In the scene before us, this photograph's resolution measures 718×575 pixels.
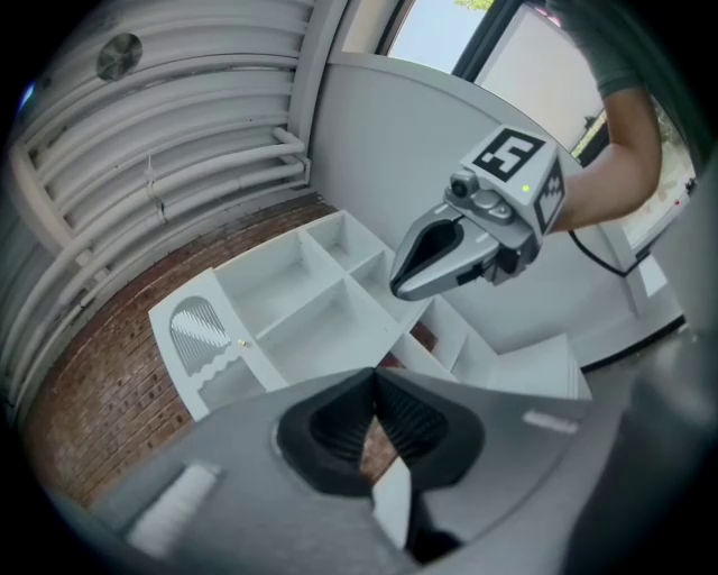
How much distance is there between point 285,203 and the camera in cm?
123.1

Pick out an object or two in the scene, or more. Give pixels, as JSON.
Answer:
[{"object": "door", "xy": [206, 344]}]

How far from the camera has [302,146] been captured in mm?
936

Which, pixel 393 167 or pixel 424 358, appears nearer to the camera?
pixel 424 358

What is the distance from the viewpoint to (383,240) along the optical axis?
1190mm

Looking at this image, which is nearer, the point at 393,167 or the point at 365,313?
the point at 365,313

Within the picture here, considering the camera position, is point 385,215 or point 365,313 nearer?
point 365,313

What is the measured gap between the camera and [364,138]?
865mm

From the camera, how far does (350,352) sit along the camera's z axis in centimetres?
77.8

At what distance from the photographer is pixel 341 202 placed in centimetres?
129.6

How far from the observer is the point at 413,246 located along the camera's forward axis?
164 millimetres

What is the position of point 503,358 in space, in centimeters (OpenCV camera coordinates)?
(73.5, 39.0, 70.0)

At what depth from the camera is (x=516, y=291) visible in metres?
0.677

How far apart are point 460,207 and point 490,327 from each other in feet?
3.431

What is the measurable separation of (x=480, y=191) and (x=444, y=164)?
82.2 centimetres

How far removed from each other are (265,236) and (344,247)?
21.63 inches

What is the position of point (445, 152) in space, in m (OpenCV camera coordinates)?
(0.397, -0.639, 0.644)

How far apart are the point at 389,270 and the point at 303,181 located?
1013 mm
